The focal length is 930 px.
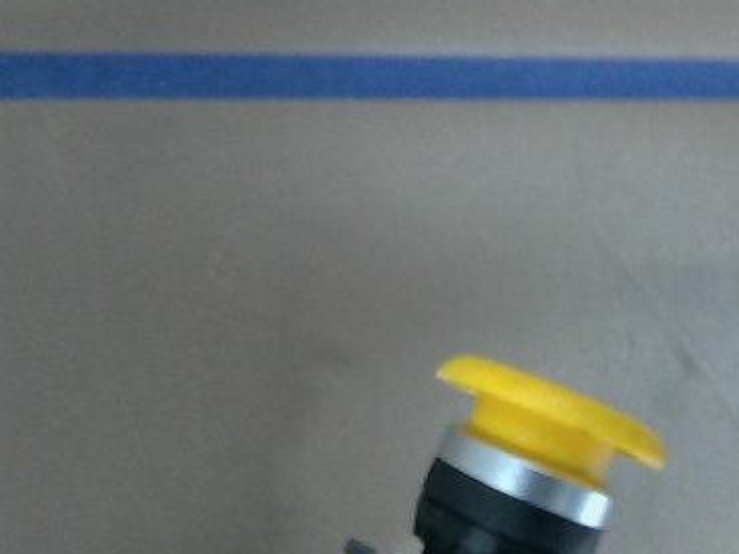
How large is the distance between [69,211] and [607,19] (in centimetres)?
13.4

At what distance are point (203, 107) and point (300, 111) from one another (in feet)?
0.071

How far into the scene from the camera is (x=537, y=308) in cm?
22.5

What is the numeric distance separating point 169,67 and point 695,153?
128 mm

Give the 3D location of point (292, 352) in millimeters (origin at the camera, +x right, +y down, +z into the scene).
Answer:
(-18, 17, 215)

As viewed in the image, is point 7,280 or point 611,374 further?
point 611,374

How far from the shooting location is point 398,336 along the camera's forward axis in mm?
219

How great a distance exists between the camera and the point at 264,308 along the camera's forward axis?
21.3 cm

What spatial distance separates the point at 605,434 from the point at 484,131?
0.101 meters

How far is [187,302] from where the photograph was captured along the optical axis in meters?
0.210

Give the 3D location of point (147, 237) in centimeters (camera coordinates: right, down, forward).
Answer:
(-4.9, -0.9, 20.8)

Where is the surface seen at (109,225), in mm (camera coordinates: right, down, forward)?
(-58, -11, 207)

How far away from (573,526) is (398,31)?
0.413 ft

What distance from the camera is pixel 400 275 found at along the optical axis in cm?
21.9

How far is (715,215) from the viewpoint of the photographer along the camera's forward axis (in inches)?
9.14

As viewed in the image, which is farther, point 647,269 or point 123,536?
point 647,269

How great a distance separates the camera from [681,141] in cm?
23.0

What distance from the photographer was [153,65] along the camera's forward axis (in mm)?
207

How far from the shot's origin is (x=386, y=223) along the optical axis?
0.218 m

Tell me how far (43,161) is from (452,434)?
0.114 m
